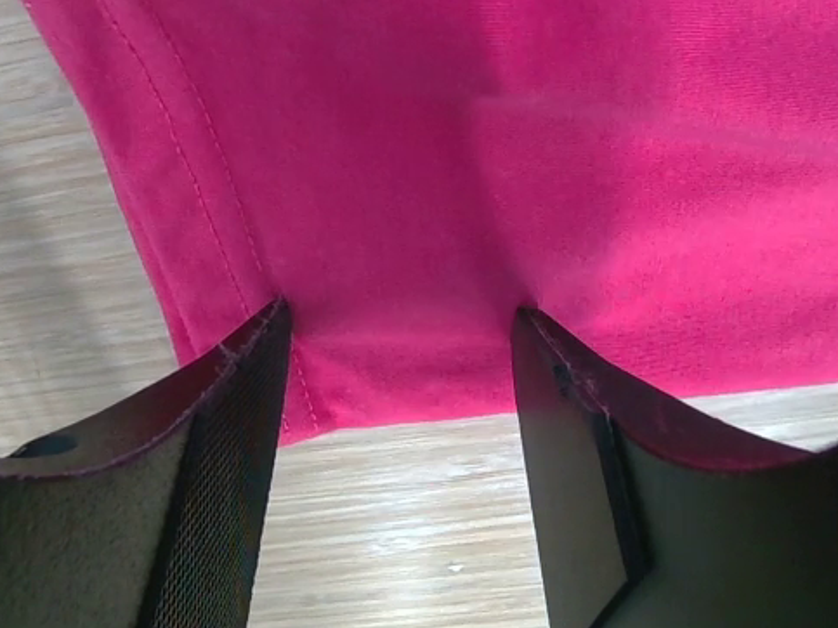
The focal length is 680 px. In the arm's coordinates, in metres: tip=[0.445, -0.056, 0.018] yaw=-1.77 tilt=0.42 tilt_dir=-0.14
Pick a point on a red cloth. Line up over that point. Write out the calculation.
Red cloth: at (413, 75)
Going straight down, the gripper lands at: (406, 318)
Error right in the image: about 0.001 m
Error up in the image: about 0.053 m
Image right, in the arm's axes = (cos(yaw), sin(yaw)) = (cos(-1.77), sin(-1.77)) = (-0.198, -0.980)
Image up, in the arm's axes = (-sin(yaw), cos(yaw)) = (0.980, -0.198)
Move = error right * image right + error up * image up = 0.001 * (-0.198, -0.980) + 0.053 * (0.980, -0.198) = (0.052, -0.011) m
Goal = tip + move = (0.445, -0.056) + (0.052, -0.011) = (0.497, -0.067) m
Distance to move = sqrt(0.052^2 + (-0.011)^2) = 0.053 m
Lined up already (within 0.02 m)? 0.053 >= 0.02, so no
